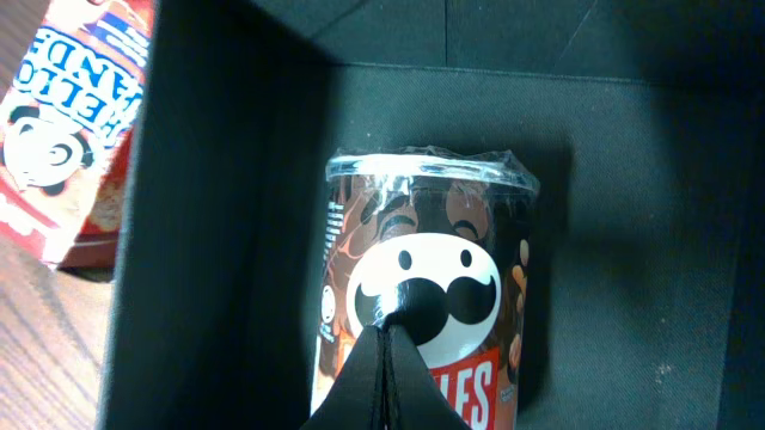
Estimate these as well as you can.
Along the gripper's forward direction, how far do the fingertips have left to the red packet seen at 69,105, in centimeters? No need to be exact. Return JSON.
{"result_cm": 8}
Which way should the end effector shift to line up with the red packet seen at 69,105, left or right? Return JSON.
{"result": "left"}
